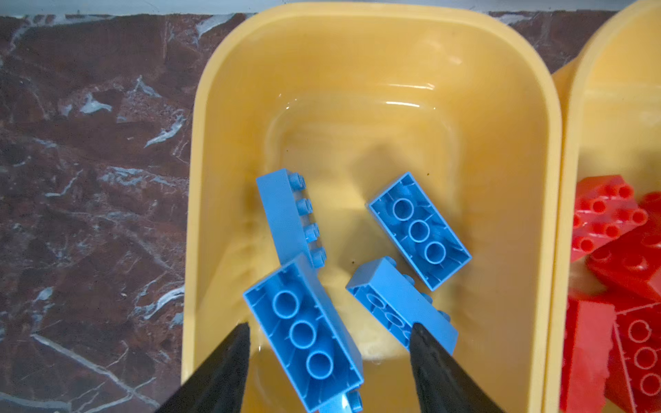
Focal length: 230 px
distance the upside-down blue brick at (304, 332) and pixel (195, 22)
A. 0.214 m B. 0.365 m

A

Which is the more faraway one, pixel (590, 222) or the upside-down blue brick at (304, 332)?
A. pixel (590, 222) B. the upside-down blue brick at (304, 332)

A

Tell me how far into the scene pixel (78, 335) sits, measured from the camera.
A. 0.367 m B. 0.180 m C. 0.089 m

B

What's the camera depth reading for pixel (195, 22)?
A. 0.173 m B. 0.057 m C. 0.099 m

A

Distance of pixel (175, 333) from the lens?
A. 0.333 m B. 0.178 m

B

